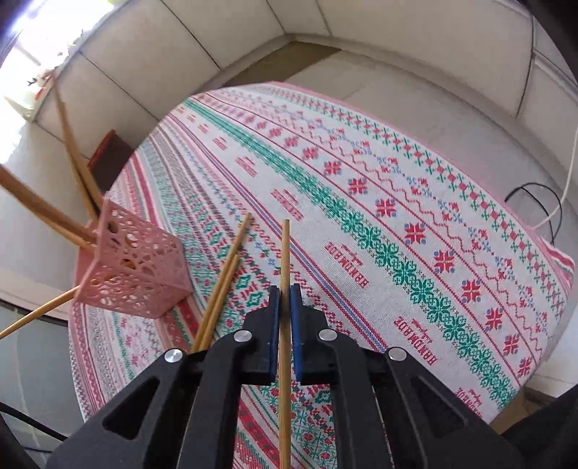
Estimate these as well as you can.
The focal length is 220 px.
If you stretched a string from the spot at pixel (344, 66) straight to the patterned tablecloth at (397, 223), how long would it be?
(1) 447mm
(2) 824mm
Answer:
2
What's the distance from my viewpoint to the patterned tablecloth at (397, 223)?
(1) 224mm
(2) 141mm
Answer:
2
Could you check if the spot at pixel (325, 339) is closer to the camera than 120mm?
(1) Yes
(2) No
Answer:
1
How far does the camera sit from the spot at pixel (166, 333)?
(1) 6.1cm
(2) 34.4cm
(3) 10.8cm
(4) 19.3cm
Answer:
4
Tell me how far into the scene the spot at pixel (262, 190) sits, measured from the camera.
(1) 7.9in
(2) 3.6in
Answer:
1
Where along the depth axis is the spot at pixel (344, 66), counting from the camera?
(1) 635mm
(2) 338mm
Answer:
1
